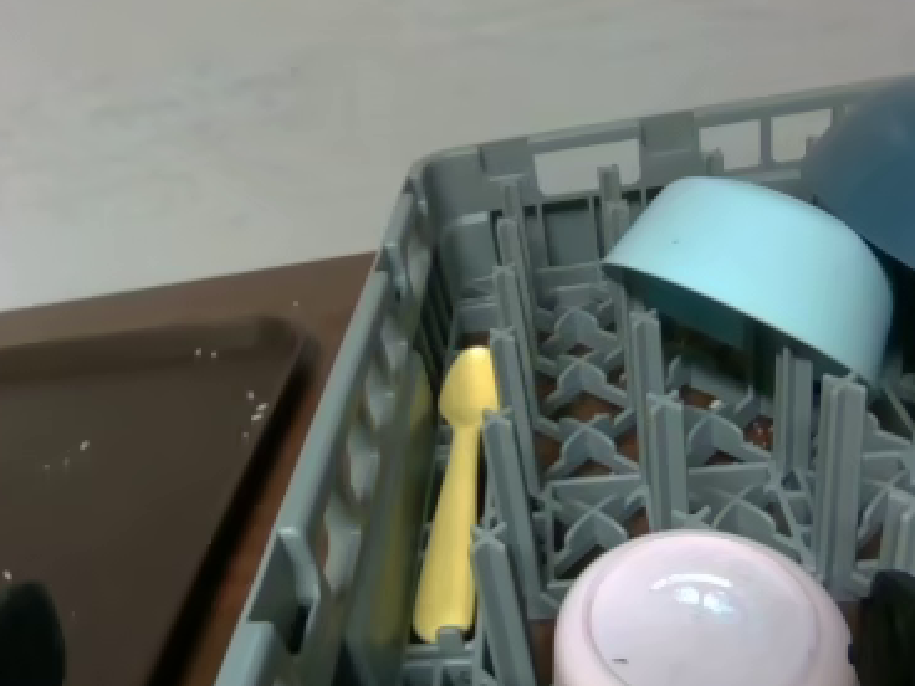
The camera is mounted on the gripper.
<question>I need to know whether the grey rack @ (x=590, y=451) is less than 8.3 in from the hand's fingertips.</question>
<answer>No</answer>
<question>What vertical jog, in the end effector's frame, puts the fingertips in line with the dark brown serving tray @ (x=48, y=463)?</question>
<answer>The gripper's vertical error to the dark brown serving tray @ (x=48, y=463), expressed in its own frame, is 17.3 cm down.</answer>
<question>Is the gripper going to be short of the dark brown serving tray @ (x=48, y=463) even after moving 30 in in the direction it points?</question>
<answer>No</answer>
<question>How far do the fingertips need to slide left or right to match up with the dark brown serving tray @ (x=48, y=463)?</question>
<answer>The lateral offset of the dark brown serving tray @ (x=48, y=463) from the gripper fingertips is 22.3 cm to the left.</answer>
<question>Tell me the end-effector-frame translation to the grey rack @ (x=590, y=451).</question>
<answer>Using the gripper's own axes, the move from the fingertips to the grey rack @ (x=590, y=451) is 6.3 cm to the right, 11.4 cm down and 23.0 cm forward.</answer>
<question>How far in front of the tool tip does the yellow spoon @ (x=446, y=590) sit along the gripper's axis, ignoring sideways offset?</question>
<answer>Looking down the gripper's axis, the fingertips are behind the yellow spoon @ (x=446, y=590) by 16.9 cm.</answer>
